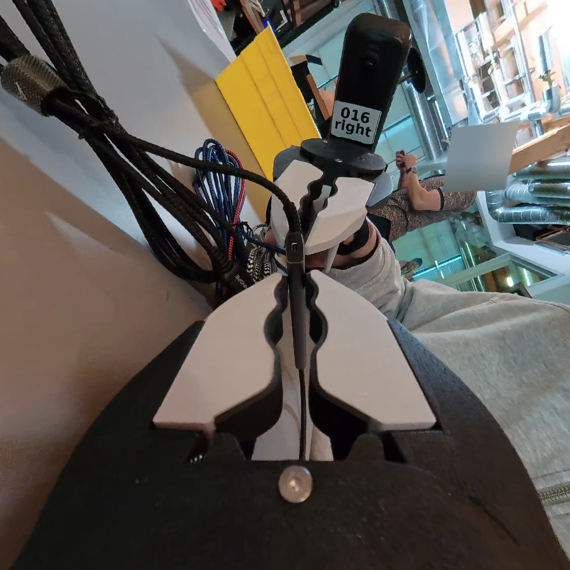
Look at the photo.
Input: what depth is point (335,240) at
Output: approx. 16.5 cm
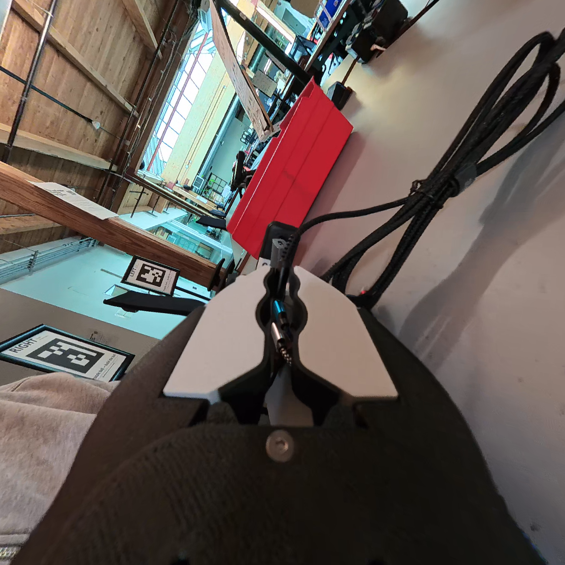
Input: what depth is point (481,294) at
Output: approx. 13.1 cm
